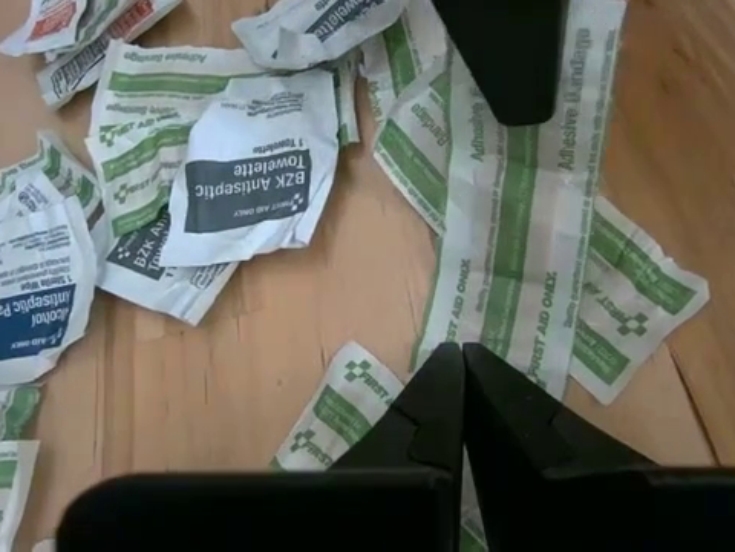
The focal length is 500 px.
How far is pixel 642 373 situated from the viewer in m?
0.098

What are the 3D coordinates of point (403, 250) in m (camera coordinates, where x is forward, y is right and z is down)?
(0.124, 0.009, -0.006)

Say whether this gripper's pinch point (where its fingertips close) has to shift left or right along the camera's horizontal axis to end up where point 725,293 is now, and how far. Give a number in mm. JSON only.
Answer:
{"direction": "right", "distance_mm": 53}

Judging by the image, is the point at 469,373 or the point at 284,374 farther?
the point at 284,374

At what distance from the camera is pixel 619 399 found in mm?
98

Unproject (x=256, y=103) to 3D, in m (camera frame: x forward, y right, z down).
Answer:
(0.144, -0.031, -0.049)

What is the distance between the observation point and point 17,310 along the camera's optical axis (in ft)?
0.515

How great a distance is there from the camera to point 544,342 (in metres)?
0.105

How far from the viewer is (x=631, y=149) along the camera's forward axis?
4.40 inches

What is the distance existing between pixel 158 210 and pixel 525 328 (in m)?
0.108

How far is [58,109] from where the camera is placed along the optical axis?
185mm

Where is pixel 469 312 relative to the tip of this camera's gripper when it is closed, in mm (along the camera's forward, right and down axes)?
(6, 2, -10)

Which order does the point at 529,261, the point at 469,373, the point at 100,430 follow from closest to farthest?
the point at 469,373 < the point at 529,261 < the point at 100,430

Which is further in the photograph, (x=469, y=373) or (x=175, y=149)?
(x=175, y=149)

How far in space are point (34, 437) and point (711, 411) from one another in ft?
0.553

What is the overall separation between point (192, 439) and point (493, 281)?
0.277ft

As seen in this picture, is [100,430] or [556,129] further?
[100,430]

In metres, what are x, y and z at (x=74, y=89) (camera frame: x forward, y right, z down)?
(0.183, -0.101, -0.065)

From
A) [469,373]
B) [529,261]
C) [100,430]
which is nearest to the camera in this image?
[469,373]

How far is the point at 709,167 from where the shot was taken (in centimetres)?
10.4

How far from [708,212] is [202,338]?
0.127 m

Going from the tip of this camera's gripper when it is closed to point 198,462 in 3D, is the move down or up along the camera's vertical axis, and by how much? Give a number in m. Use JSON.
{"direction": "down", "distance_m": 0.027}

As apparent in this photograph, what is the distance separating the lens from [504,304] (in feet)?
0.364

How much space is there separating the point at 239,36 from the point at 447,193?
0.090 metres

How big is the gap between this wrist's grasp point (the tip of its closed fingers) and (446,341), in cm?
0.8

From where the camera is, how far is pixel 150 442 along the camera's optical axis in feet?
0.436

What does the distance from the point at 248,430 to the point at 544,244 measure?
0.274 ft
